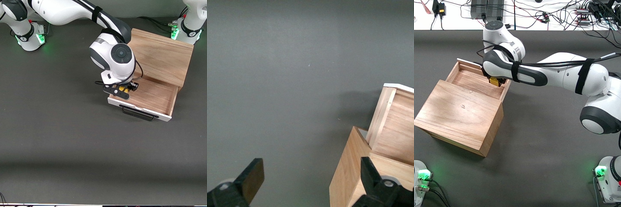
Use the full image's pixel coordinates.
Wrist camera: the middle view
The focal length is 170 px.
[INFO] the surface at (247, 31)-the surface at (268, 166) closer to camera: the surface at (247, 31)
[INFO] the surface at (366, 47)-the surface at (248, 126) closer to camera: the surface at (366, 47)
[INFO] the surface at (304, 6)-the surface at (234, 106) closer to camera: the surface at (304, 6)
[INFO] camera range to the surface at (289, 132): 59.2 cm
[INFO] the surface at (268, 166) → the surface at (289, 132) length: 15.5 cm
